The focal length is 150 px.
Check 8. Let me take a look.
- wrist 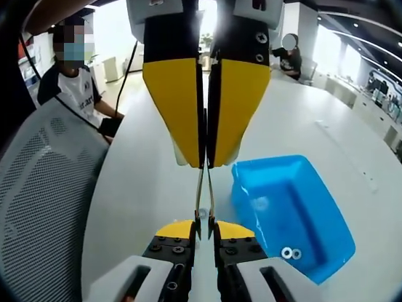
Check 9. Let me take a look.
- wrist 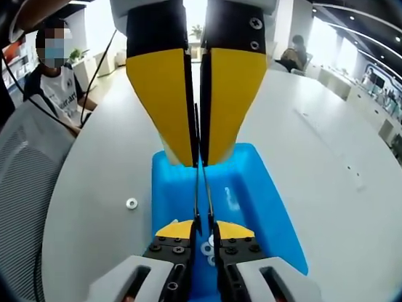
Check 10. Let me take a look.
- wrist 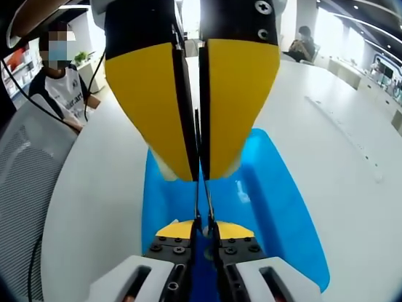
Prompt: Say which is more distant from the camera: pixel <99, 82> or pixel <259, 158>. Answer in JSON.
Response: {"answer": "pixel <99, 82>"}

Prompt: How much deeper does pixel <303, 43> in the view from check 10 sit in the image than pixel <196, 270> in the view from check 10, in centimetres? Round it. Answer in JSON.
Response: {"answer_cm": 132}

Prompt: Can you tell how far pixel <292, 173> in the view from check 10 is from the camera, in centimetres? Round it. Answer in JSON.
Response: {"answer_cm": 17}

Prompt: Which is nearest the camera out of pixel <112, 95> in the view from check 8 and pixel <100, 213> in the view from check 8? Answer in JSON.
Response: {"answer": "pixel <100, 213> in the view from check 8"}

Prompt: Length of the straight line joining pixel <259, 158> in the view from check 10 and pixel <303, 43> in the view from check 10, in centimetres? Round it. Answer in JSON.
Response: {"answer_cm": 243}

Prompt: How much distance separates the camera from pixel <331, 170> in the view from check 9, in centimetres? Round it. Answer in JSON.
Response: {"answer_cm": 22}

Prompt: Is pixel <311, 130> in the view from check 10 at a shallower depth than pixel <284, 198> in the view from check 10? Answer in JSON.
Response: {"answer": false}

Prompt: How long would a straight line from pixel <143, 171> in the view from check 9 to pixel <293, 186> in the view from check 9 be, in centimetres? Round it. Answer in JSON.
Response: {"answer_cm": 23}

